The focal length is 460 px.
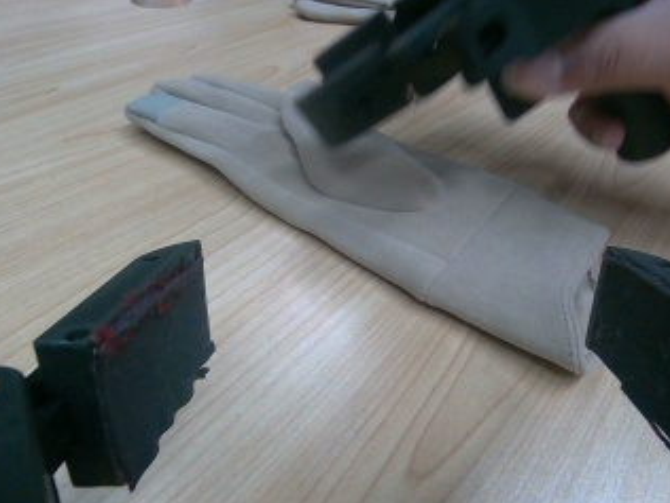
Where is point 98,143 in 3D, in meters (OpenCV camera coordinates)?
(-0.119, -0.055, 0.237)

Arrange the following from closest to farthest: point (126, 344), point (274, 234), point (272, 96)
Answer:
point (126, 344), point (274, 234), point (272, 96)

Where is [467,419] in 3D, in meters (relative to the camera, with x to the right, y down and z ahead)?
(0.040, 0.051, 0.138)

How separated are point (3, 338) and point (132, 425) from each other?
4.45 inches

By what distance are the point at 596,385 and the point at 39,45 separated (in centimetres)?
38.1

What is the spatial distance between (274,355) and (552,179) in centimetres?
17.0

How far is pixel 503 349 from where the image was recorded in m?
0.156

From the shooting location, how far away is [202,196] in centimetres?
21.0

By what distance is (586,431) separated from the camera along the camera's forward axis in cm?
13.6

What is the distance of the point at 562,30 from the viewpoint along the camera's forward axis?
13.7 cm

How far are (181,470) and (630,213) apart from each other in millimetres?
219

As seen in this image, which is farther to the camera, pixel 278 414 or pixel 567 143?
pixel 567 143

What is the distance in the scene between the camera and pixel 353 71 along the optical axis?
0.540 ft

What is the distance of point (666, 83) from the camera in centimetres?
15.6

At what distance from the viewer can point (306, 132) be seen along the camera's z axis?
0.211 m

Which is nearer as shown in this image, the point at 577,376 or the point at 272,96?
the point at 577,376

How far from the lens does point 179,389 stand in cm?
8.3

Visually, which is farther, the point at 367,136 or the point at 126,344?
the point at 367,136

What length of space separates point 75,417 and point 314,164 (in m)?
0.156

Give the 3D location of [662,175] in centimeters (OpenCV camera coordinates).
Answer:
(17.8, -4.2, 24.0)

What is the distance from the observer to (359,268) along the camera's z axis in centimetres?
18.2

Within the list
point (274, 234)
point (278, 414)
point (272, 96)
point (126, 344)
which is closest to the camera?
point (126, 344)

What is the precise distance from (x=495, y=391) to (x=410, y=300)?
0.144 feet
